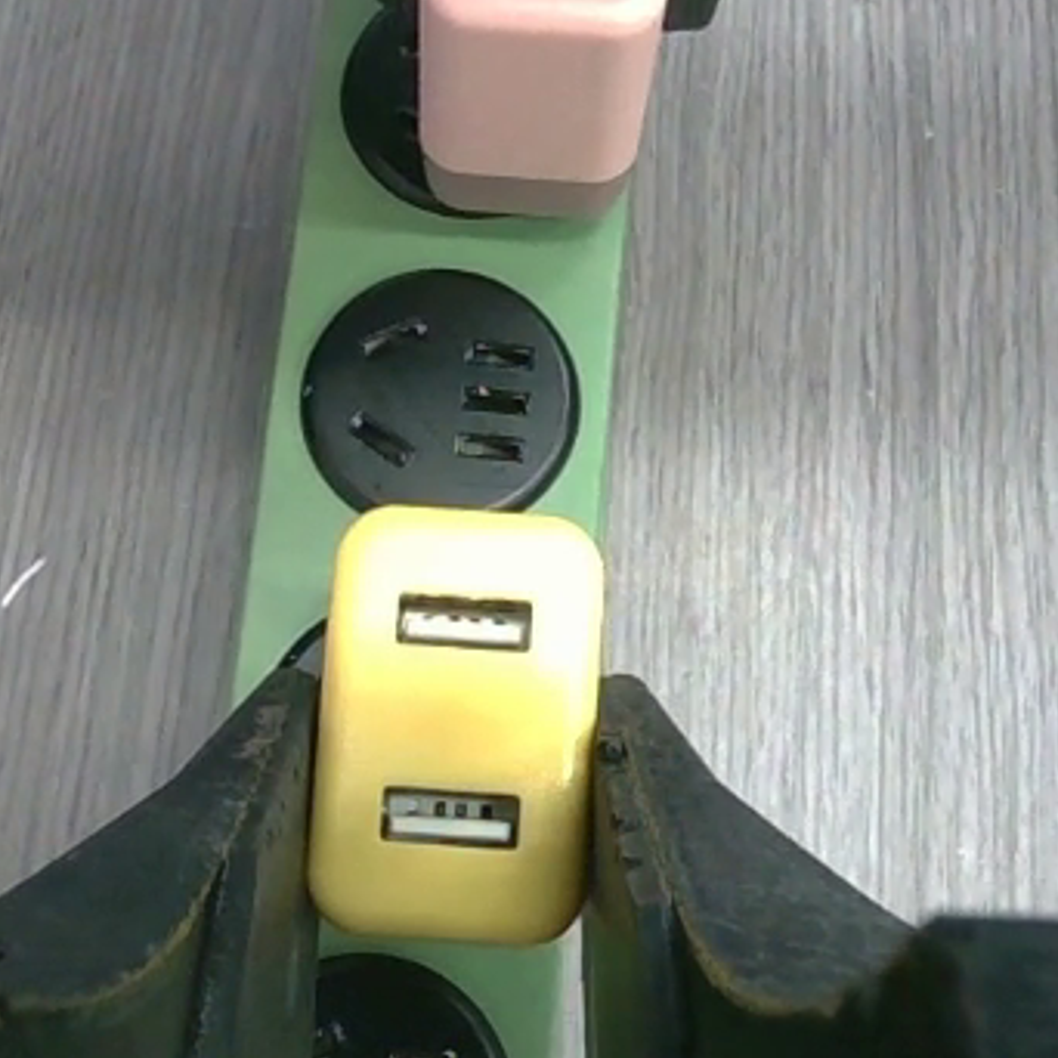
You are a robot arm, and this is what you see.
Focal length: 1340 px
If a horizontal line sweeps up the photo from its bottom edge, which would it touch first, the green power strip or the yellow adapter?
The yellow adapter.

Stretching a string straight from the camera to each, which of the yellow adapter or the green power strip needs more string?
The green power strip.

